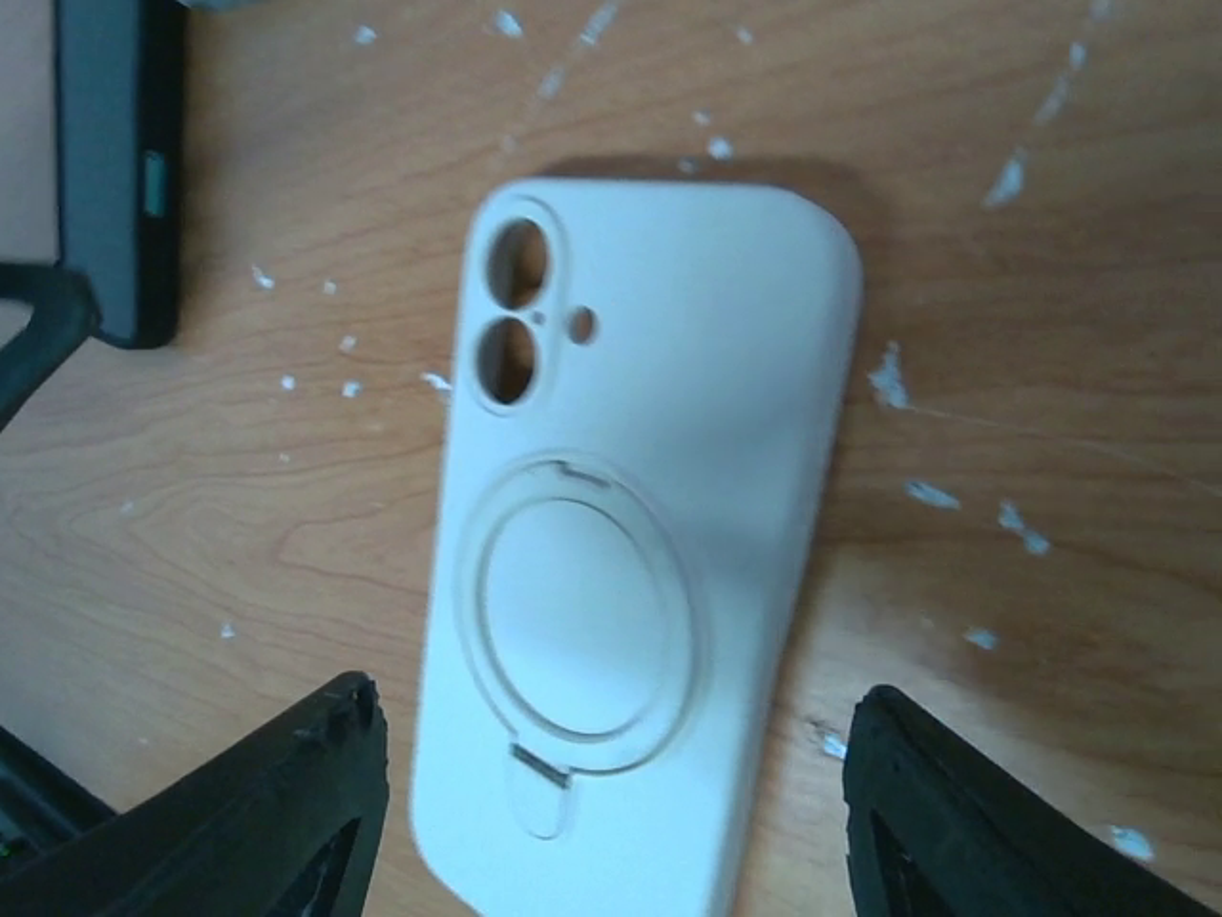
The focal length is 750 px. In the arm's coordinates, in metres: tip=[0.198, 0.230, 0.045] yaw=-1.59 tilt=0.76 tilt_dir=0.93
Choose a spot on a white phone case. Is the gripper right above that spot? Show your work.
White phone case: at (625, 526)
Where the gripper would land: (724, 655)
Gap right in the image ≈ -0.018 m
Gap up in the image ≈ 0.019 m
Image right, in the arm's axes = (cos(yaw), sin(yaw)) = (cos(-1.59), sin(-1.59)) = (-0.019, -1.000)
Image up, in the arm's axes = (-sin(yaw), cos(yaw)) = (1.000, -0.019)
Move = gap right × image right + gap up × image up = -0.018 × (-0.019, -1.000) + 0.019 × (1.000, -0.019) = (0.019, 0.018) m
Goal = tip + move = (0.198, 0.230) + (0.019, 0.018) = (0.217, 0.248) m
Distance to move = √(0.019² + 0.018²) = 0.026 m
Lined up (within 0.02 m)? 0.026 ≥ 0.02, so no
